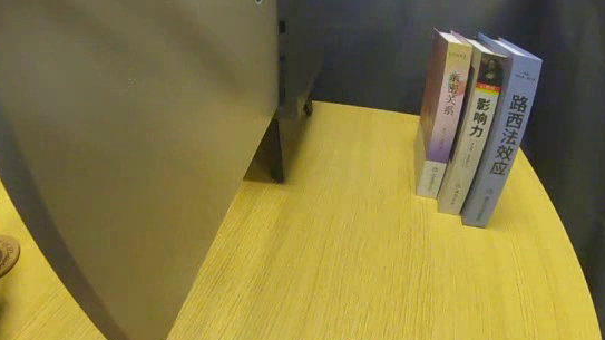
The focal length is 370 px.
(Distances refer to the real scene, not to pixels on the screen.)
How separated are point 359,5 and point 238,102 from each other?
703mm

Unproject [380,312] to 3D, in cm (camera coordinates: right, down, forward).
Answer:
(7.7, 14.8, 30.2)

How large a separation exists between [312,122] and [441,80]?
0.958 feet

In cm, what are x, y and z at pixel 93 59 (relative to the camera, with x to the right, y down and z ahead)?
(-7.0, -4.5, 10.1)

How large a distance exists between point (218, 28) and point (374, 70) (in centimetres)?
72.0

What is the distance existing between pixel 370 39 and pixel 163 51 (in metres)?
0.79

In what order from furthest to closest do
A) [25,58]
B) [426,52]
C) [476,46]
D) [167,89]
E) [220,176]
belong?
[426,52] > [476,46] > [220,176] > [167,89] > [25,58]

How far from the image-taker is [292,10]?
1.119ft

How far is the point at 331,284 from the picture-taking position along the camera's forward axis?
1.090 feet

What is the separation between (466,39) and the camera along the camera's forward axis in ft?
1.26

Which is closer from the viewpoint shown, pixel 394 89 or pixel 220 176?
pixel 220 176

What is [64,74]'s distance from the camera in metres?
0.09

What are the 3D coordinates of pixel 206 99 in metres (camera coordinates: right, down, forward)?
(-0.057, -0.049, 0.205)

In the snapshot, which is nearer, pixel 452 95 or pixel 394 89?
pixel 452 95

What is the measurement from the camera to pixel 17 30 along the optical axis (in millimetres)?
65

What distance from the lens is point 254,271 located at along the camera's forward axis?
344 mm

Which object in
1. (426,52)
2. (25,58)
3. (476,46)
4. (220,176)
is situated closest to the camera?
(25,58)

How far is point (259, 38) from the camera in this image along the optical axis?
293mm

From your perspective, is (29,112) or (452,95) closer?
(29,112)

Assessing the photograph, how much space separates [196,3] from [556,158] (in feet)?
2.89

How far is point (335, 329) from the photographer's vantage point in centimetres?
28.7

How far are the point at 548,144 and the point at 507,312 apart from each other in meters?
0.65

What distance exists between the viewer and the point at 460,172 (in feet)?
1.32
